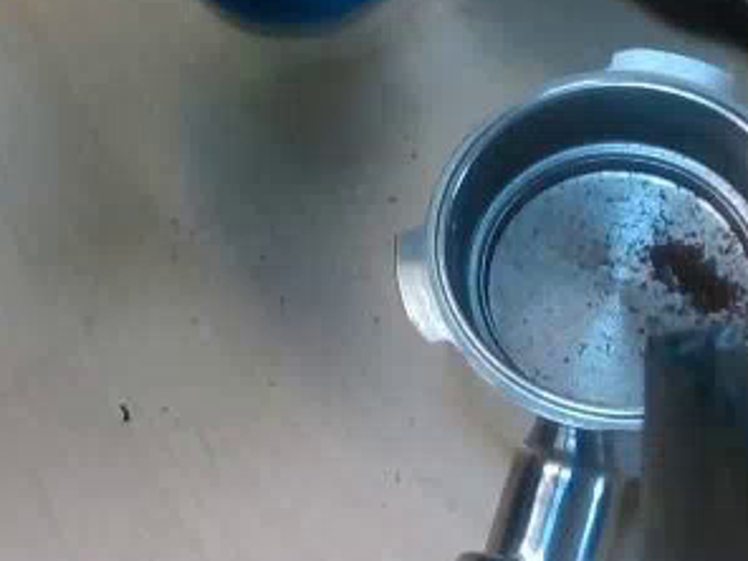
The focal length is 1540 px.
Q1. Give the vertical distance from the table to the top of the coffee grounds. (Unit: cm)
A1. 4.7

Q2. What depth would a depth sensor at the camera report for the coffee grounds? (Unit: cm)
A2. 24.9

